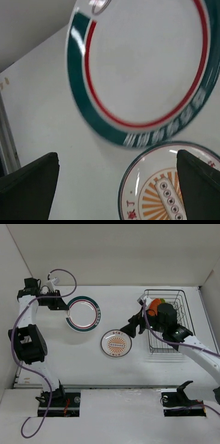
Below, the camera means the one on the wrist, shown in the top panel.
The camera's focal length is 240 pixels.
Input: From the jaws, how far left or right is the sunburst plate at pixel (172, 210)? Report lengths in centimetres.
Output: 7.4 to the right
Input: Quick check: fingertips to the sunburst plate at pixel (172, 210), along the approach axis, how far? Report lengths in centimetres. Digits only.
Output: 4.6
